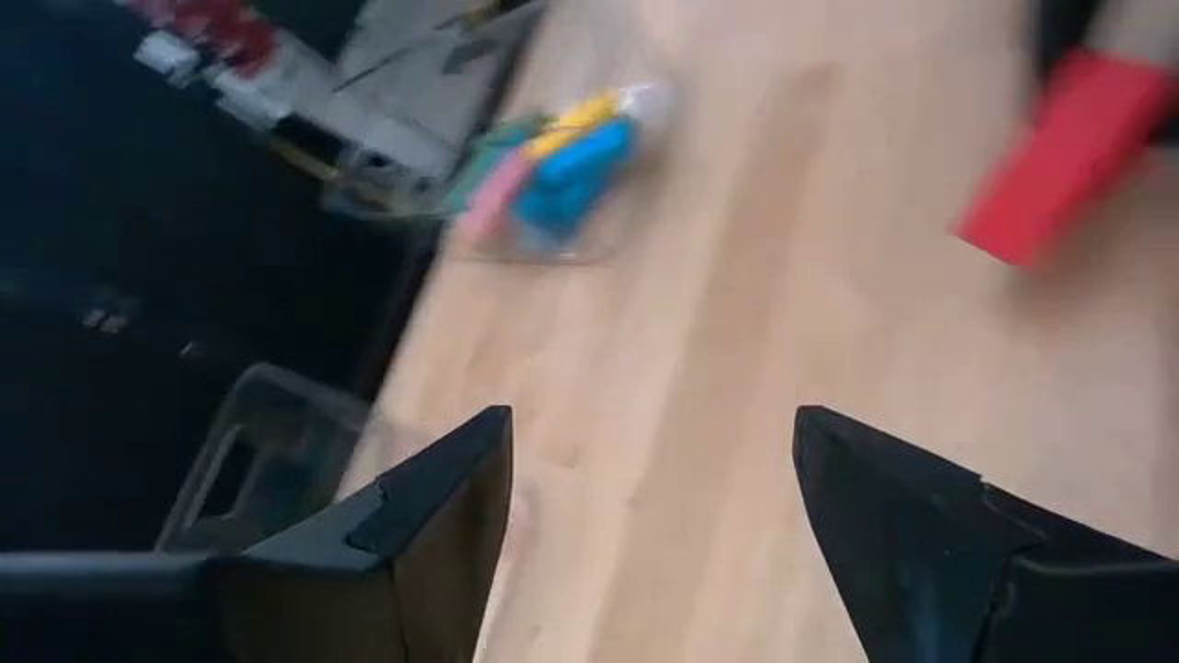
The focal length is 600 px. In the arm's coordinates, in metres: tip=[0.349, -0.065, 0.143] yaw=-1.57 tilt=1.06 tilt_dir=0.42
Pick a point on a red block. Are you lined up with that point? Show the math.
Red block: at (1067, 137)
Where the gripper would land, going straight down: (883, 577)
Gap right in the picture ≈ 0.101 m
Gap up in the picture ≈ 0.115 m
Picture right, in the arm's axes = (cos(yaw), sin(yaw)) = (cos(-1.57), sin(-1.57)) = (0.001, -1.000)
Picture up, in the arm's axes = (-sin(yaw), cos(yaw)) = (1.000, 0.001)
Move = gap right × picture right + gap up × picture up = 0.101 × (0.001, -1.000) + 0.115 × (1.000, 0.001) = (0.115, -0.101) m
New position = tip + move = (0.349, -0.065) + (0.115, -0.101) = (0.464, -0.166) m
Length of the move = √(0.115² + (-0.101)²) = 0.153 m
Lined up (within 0.02 m)? 0.153 ≥ 0.02, so no
